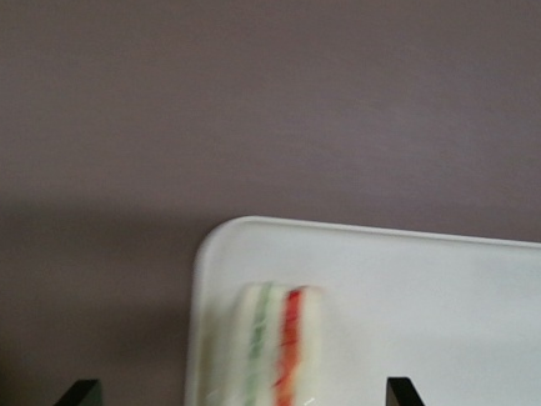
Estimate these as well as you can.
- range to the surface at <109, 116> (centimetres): 31.7
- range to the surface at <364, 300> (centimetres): 32.1
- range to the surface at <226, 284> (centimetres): 32.0
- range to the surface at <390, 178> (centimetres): 31.9
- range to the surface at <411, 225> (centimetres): 32.1
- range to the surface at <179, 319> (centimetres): 32.4
